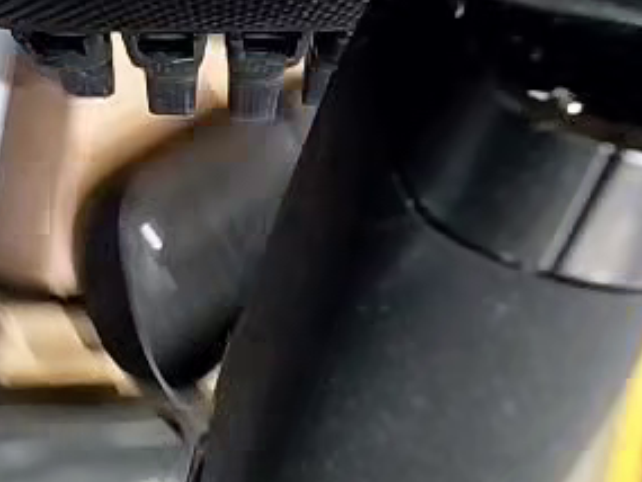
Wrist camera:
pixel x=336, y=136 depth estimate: 6.1 cm
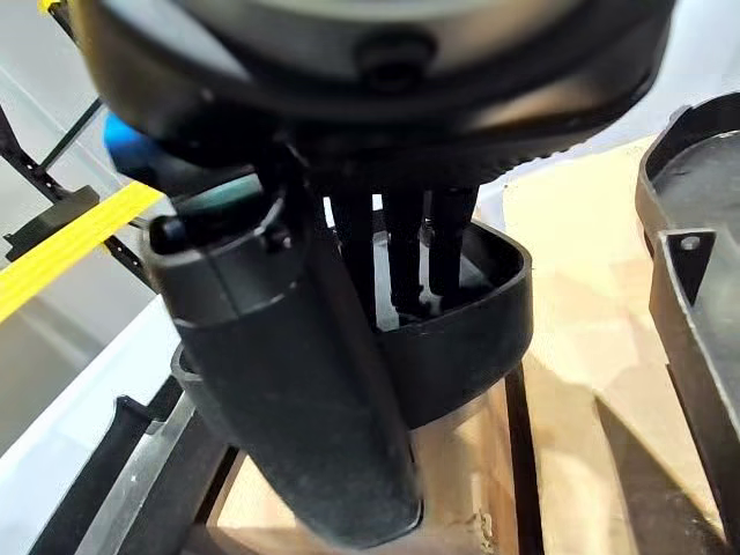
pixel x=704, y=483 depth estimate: 10.5 cm
